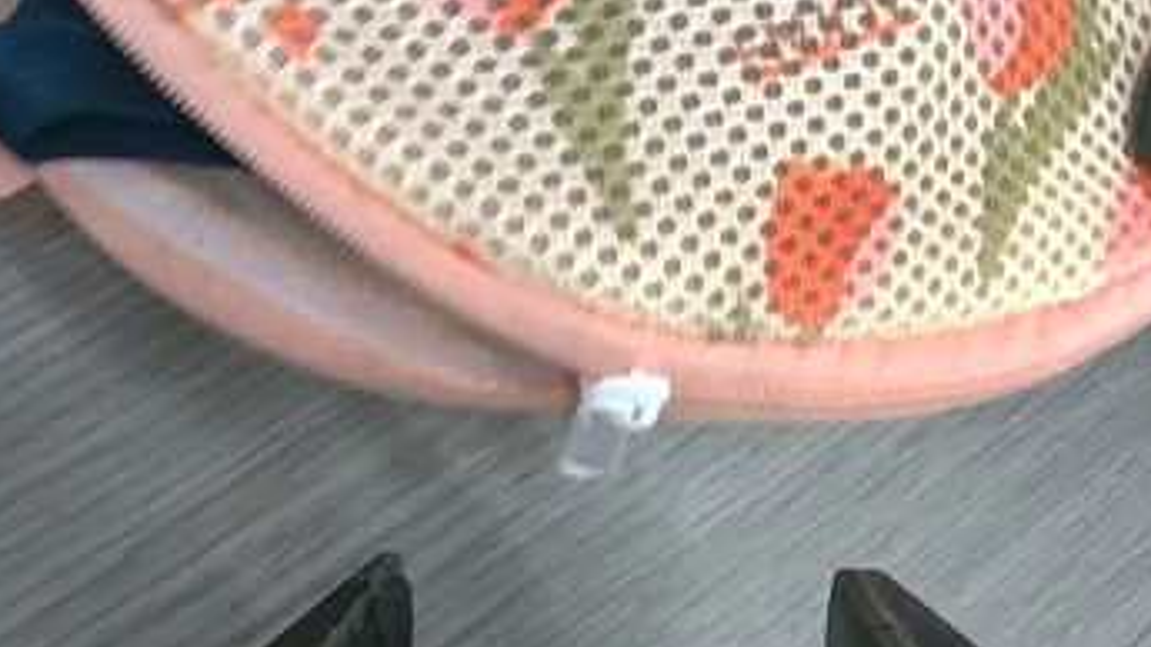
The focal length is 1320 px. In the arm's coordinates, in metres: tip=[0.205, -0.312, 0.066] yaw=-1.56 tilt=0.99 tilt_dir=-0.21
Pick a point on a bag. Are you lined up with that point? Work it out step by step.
Bag: pixel (625, 21)
Where the gripper would land if it went straight down: (526, 573)
Error right in the picture ≈ -0.003 m
Error up in the picture ≈ 0.064 m
Picture right, in the arm's axes = (cos(yaw), sin(yaw)) = (cos(-1.56), sin(-1.56)) = (0.011, -1.000)
Picture up, in the arm's axes = (-sin(yaw), cos(yaw)) = (1.000, 0.011)
Move = error right × picture right + error up × picture up = -0.003 × (0.011, -1.000) + 0.064 × (1.000, 0.011) = (0.064, 0.004) m
New position = tip + move = (0.205, -0.312) + (0.064, 0.004) = (0.269, -0.308) m
Distance to move = √(0.064² + 0.004²) = 0.064 m
Lined up (within 0.02 m)? 0.064 ≥ 0.02, so no
